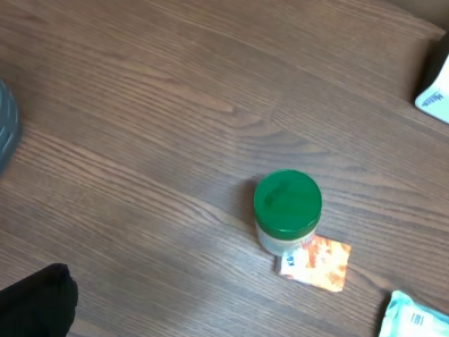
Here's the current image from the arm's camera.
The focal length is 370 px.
Compared with panning left, does panning the camera right carry more or less chance of the teal wrapper blocking the middle of the view? more
Does the left side of the frame lie nearer to the teal wrapper than the right side does? no
